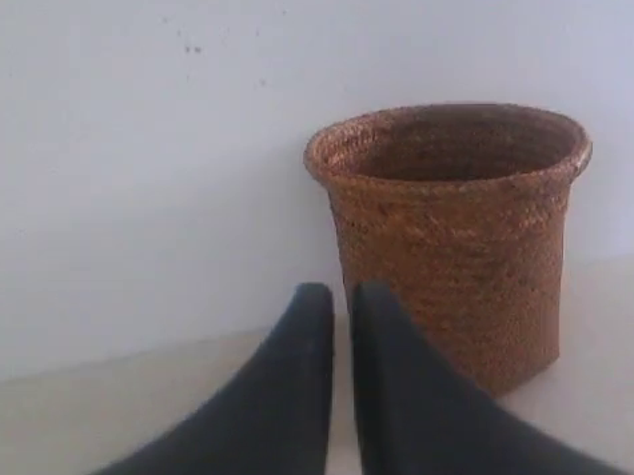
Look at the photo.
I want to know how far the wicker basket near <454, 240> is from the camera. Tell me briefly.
I'd estimate 521 millimetres.

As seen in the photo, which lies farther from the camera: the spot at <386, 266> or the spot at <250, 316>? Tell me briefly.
It would be the spot at <250, 316>.

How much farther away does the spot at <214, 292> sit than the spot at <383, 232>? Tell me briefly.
By about 206 millimetres.

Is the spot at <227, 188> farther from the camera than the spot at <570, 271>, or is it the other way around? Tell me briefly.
The spot at <570, 271> sits farther back.

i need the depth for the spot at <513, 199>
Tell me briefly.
Approximately 497 millimetres.

